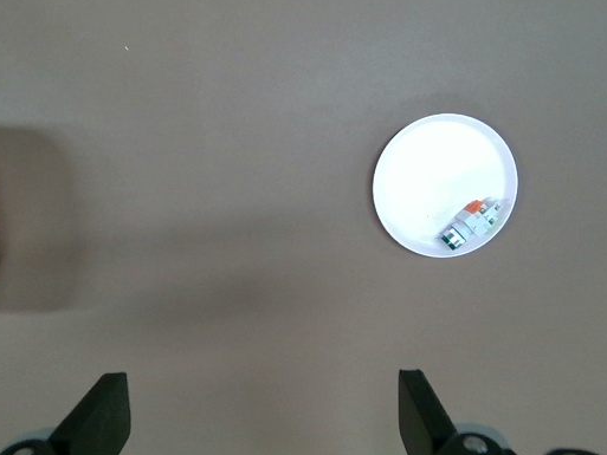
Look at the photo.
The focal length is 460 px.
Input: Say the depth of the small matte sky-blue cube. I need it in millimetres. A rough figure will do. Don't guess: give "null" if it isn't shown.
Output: null
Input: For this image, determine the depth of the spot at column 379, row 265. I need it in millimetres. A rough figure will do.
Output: 622 millimeters
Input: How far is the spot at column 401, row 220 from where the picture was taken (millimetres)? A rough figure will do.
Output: 608 millimeters
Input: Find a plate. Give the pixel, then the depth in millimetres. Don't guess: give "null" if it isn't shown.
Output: column 428, row 171, 596 millimeters
